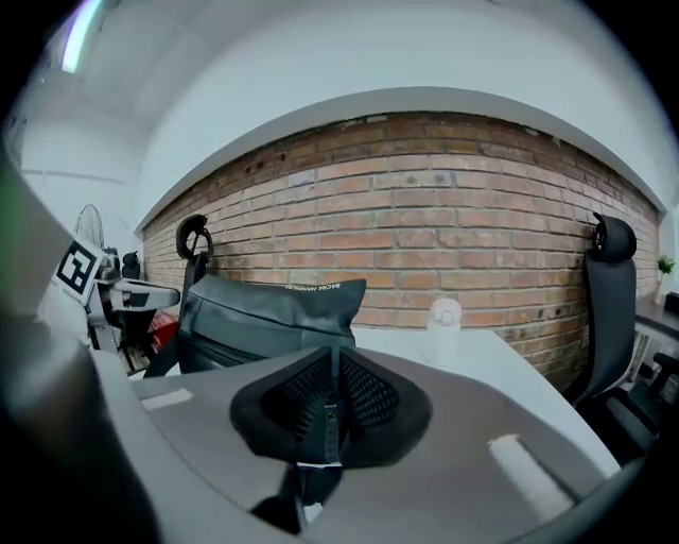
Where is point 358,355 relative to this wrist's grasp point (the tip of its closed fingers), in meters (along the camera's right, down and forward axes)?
(0.019, 0.001, -0.014)

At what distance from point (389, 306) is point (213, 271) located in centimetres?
82.9

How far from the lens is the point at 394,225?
43.4cm

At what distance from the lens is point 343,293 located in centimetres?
17.6

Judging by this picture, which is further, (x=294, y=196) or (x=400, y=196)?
(x=294, y=196)

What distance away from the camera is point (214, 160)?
51.9 cm

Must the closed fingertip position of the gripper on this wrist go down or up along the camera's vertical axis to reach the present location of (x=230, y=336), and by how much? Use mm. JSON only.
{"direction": "down", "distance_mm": 28}

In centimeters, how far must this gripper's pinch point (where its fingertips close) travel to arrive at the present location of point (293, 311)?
7.1

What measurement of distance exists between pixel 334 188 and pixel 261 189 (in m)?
0.31

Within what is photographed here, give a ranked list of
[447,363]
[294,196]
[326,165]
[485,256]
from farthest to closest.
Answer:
[294,196]
[326,165]
[485,256]
[447,363]

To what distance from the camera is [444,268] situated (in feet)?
1.31

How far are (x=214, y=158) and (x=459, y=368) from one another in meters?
1.06

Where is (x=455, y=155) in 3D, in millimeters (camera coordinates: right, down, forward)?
(348, -338, 355)

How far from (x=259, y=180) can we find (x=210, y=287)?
53.6cm

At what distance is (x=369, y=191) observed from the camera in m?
0.45

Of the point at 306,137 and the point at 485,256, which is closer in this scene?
the point at 485,256

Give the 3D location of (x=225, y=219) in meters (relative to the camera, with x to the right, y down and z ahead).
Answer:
(-0.533, -0.232, 0.641)

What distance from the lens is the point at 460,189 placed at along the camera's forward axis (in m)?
0.36

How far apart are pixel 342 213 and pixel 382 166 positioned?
0.19m

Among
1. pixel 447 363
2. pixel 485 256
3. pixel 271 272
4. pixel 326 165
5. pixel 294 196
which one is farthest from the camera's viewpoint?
pixel 271 272

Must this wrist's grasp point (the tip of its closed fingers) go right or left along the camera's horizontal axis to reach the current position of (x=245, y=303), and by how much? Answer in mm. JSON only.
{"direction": "left", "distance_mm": 115}

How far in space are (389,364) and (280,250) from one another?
1.788 feet

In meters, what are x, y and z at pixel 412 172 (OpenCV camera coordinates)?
(0.213, -0.281, 0.403)

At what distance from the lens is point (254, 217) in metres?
0.58

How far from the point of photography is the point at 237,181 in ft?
1.99

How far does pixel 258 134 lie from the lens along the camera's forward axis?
429 mm
